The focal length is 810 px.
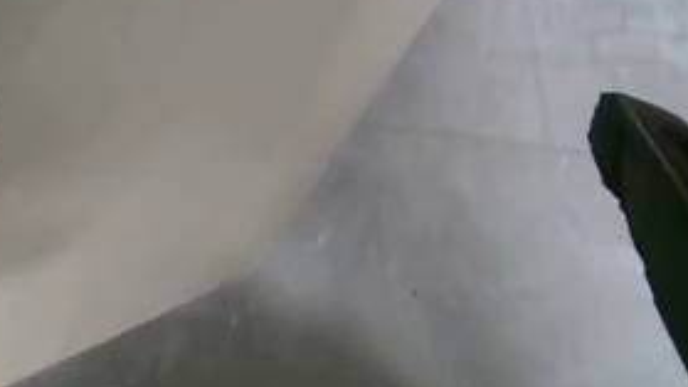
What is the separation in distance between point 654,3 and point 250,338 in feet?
1.434

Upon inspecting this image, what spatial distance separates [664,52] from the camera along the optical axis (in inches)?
26.79

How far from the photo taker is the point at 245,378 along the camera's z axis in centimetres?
70.7

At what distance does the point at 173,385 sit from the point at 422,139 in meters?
0.308

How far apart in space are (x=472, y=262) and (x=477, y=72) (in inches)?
6.24

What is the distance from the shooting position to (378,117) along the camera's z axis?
70.2 cm

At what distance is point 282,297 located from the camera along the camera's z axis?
2.311 feet

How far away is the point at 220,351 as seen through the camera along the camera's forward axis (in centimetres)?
71.1

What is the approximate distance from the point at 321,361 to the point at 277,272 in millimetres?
83

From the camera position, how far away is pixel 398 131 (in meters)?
0.699

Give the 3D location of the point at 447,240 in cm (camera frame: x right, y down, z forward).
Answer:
(8.2, 3.7, 68.8)

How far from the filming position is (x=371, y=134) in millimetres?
703

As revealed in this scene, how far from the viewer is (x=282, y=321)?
70.3 cm

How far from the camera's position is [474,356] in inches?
26.75

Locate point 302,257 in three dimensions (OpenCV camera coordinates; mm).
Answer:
(-39, 55, 704)

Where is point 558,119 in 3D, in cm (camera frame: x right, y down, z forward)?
(17.2, -6.2, 68.4)
